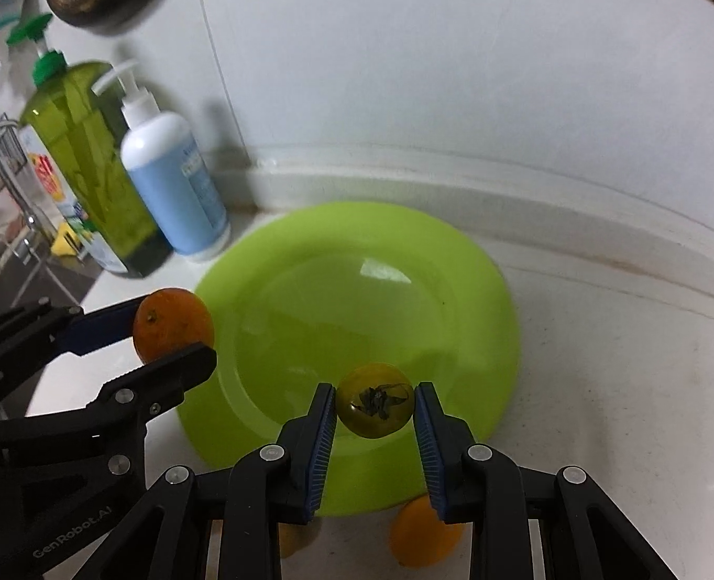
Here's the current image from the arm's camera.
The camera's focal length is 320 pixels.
Question: How far from the camera would you say the small yellow-green tomato at (375, 406) is? A rough figure will do.
Answer: 4 in

Question: How far from the camera would you say the mandarin at (173, 323) is? A rough figure will do.
Answer: 5 in

Question: How far from the camera would you say the point at (248, 232) is? A rough figure will do.
Answer: 11 in

Question: How far from the camera would you say the point at (265, 122) is? A rough figure will do.
Answer: 9 in

Question: How far from the camera would you say the point at (134, 397) is? A rough figure will do.
Answer: 3 in

Question: How far from the camera would you say the point at (354, 308) is? A rough figure will do.
Answer: 8 in

Question: I need to know if the point at (473, 80) is closer than 4.5 in to the camera. (yes/no)
Answer: no

Question: How much is the distance from the point at (473, 80) to the point at (538, 392)? A rough figure will do.
Answer: 8 in

